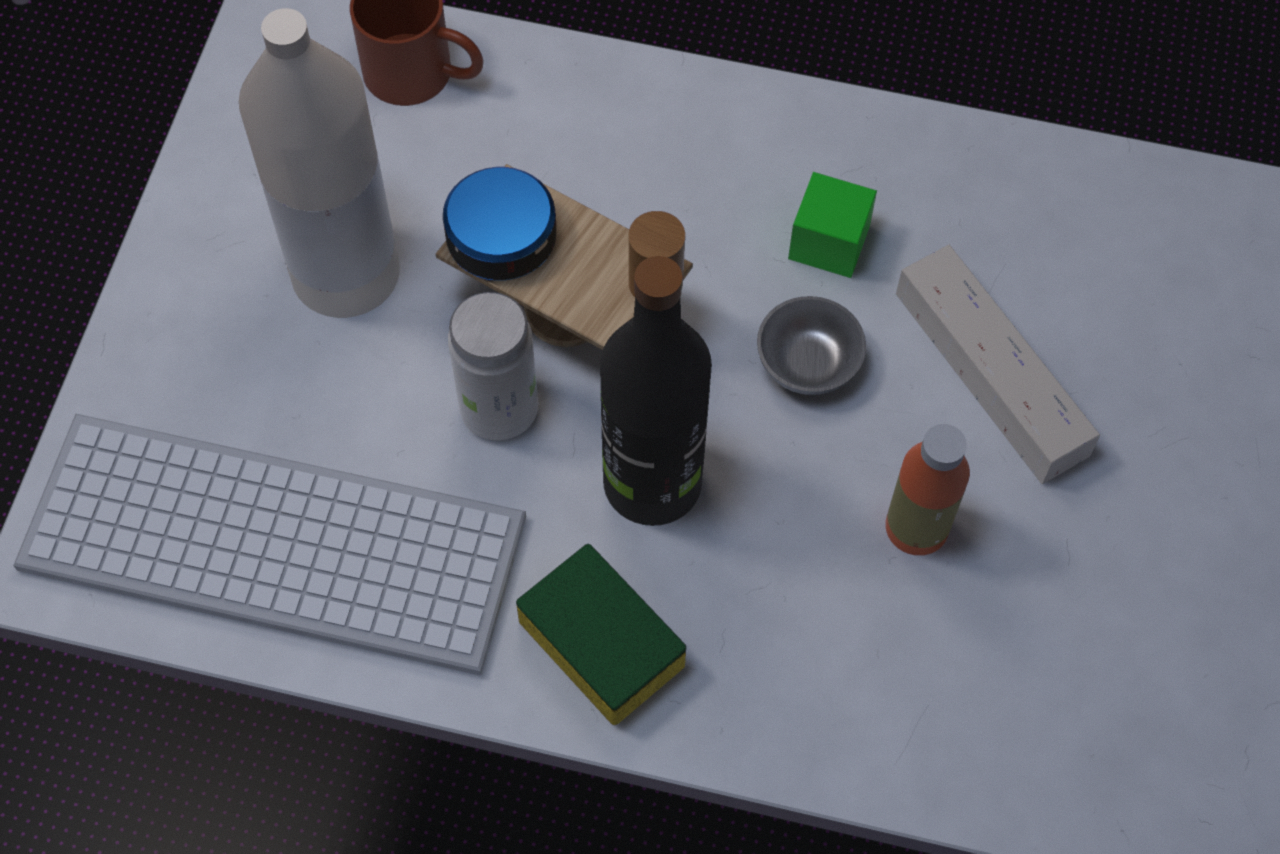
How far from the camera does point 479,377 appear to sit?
4.558ft

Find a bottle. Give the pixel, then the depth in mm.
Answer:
[319,170], 1352 mm

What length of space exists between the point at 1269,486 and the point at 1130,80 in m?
1.153

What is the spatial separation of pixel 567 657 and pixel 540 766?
0.753m

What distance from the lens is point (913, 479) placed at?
1.355 m

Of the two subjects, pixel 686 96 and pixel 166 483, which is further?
pixel 686 96

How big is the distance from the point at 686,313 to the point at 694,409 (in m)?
0.245

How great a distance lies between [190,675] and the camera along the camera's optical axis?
4.633 feet

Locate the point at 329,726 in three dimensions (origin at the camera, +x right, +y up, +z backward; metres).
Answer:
(-0.340, -0.328, -2.105)

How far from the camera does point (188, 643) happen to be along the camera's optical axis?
1.410m

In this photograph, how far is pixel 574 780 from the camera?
2.080 m

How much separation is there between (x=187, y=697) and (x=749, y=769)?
3.105 feet

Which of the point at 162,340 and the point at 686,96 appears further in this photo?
the point at 686,96

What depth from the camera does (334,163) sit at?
1.352m

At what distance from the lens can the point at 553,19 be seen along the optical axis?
2541 millimetres

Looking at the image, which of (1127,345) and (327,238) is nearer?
(327,238)

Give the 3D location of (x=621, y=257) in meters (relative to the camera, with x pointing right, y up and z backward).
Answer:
(-0.014, 0.129, -1.467)

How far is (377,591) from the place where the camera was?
1411 millimetres

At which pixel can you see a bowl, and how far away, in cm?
[811,345], 152.1 cm
